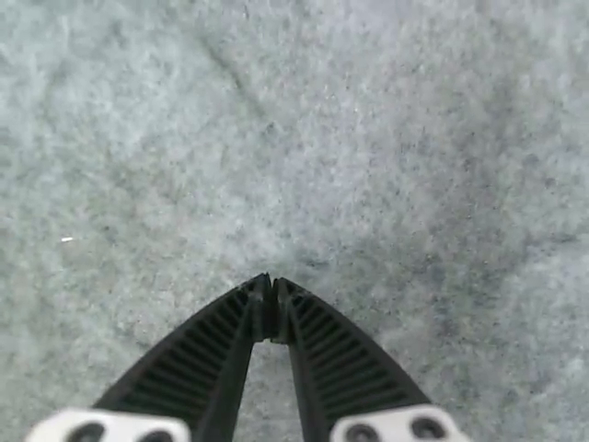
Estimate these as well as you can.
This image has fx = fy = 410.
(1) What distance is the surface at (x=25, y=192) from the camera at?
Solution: Approx. 11.4 cm
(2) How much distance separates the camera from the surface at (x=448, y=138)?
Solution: Approx. 13.7 cm
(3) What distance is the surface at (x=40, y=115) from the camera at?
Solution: Approx. 11.3 cm
